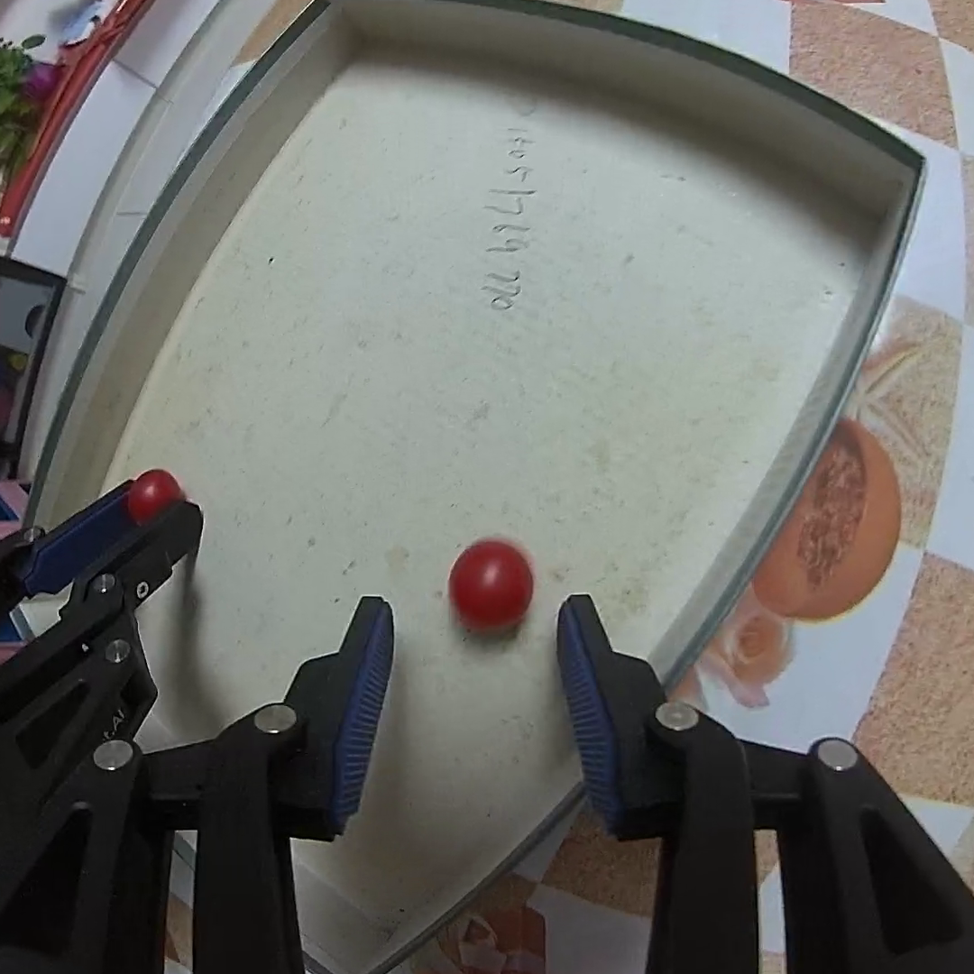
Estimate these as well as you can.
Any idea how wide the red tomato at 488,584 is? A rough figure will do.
approx. 20 mm
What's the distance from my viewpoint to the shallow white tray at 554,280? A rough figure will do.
approx. 139 mm
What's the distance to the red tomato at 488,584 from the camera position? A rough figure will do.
approx. 125 mm
